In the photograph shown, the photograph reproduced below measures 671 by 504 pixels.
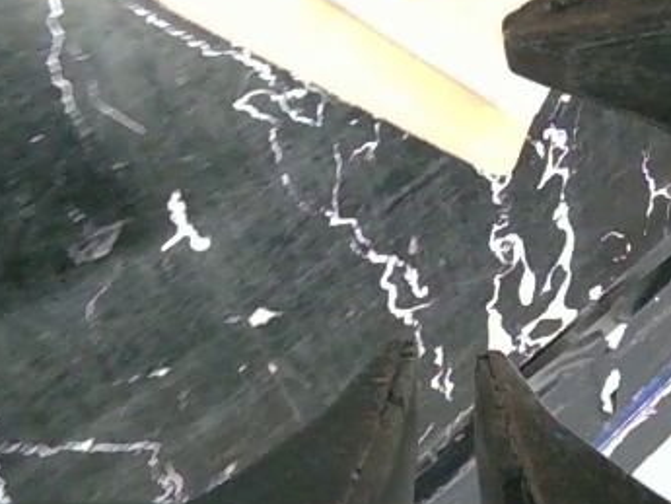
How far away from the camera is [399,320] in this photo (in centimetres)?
23.2

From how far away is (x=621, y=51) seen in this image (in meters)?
0.110

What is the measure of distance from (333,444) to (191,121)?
0.084m

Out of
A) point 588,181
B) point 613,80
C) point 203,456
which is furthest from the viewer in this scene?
point 588,181

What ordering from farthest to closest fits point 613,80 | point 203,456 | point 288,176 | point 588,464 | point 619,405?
1. point 619,405
2. point 203,456
3. point 288,176
4. point 613,80
5. point 588,464

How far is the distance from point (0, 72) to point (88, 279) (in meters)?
0.044

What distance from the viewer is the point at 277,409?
221 millimetres

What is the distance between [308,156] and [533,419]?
0.096 meters

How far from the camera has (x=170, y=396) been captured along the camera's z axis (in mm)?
197

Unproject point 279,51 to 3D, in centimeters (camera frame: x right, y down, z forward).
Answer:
(-0.9, -3.5, 14.8)

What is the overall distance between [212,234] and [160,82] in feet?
0.120

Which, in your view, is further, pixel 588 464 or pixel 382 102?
pixel 382 102

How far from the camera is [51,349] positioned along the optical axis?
172mm

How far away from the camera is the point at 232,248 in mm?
185

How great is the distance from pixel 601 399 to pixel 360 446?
0.280 m

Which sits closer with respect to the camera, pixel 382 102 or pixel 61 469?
pixel 382 102

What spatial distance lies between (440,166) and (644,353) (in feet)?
0.618

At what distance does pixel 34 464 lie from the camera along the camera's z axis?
0.184m

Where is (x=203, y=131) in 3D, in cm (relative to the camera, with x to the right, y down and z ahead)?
(-2.4, -2.3, 16.6)

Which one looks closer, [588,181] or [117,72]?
[117,72]

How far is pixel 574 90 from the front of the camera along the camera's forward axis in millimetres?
128

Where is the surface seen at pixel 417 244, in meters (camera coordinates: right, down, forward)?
(0.022, -0.002, 0.221)

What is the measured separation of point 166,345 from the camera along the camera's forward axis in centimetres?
18.8
